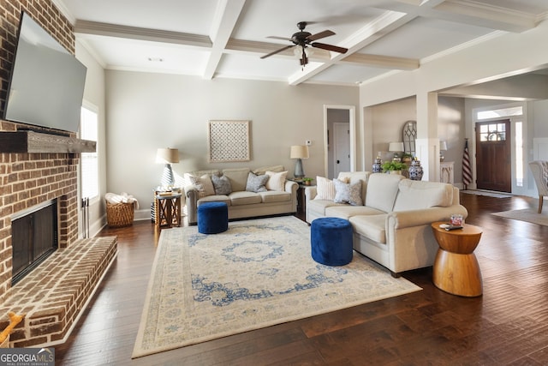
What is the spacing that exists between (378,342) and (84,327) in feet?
6.71

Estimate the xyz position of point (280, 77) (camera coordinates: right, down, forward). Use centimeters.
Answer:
(14, -236, 630)

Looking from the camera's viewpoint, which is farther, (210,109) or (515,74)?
(210,109)

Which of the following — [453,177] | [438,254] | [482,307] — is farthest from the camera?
[453,177]

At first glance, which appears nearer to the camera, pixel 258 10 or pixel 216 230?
pixel 258 10

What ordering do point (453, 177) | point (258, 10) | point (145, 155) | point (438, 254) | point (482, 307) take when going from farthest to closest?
point (453, 177), point (145, 155), point (258, 10), point (438, 254), point (482, 307)

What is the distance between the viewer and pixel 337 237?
2975 millimetres

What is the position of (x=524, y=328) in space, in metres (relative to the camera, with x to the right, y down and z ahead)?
(1.71, 0.99, 1.92)

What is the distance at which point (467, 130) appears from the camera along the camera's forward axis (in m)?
8.75

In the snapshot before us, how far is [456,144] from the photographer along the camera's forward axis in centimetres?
869

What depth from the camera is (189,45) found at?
13.2 ft

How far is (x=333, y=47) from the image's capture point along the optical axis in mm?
3699

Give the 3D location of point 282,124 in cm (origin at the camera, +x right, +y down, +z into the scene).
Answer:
(19, -134, 646)

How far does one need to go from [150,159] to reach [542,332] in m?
5.78

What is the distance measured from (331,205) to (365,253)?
1001 mm

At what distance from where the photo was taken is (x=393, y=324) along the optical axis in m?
2.00

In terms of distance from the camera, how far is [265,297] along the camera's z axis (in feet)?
7.89

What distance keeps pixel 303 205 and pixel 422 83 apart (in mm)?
3293

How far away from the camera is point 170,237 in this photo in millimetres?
4195

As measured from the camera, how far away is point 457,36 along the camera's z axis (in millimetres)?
4199

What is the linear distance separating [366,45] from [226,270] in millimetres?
3780

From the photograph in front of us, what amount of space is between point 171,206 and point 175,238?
1.00m

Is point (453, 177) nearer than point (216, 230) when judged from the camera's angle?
No
